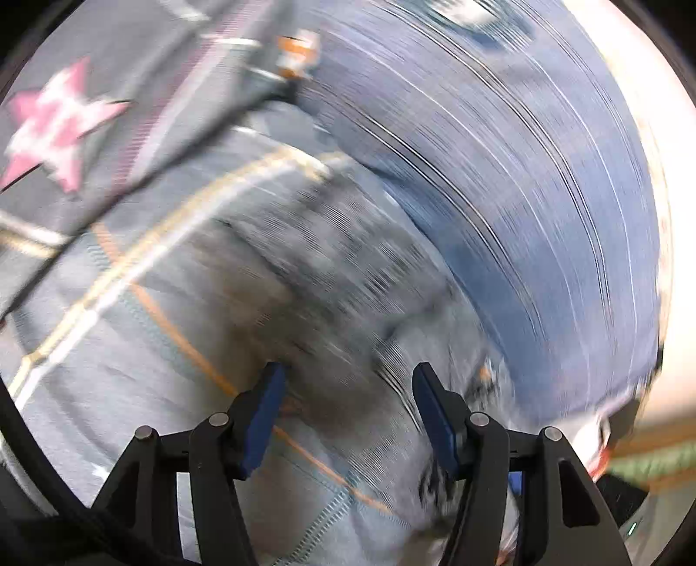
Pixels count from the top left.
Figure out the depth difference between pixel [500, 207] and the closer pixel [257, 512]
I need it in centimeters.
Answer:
~16.0 centimetres
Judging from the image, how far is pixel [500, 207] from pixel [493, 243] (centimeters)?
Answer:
~5.4 centimetres
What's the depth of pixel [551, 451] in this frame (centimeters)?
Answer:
~5.3 centimetres
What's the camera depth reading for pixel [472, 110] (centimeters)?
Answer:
~23.1 centimetres
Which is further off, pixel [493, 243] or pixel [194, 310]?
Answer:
Pixel [493, 243]
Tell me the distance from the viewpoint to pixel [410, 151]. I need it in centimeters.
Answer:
~28.4 centimetres
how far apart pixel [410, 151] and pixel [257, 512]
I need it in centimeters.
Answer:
~38.5 centimetres
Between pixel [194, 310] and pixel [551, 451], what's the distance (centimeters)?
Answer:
~19.2 centimetres
